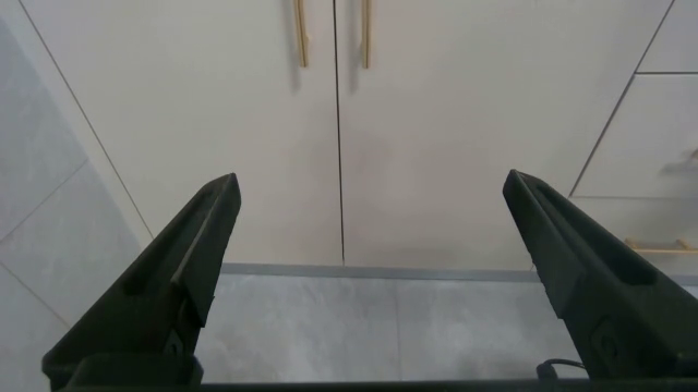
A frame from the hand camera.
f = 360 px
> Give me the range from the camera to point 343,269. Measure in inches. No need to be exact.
33 inches
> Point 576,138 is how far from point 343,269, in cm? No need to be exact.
53 centimeters
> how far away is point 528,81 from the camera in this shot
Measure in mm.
473 millimeters
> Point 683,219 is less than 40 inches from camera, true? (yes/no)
yes
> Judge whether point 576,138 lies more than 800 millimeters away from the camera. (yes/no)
no
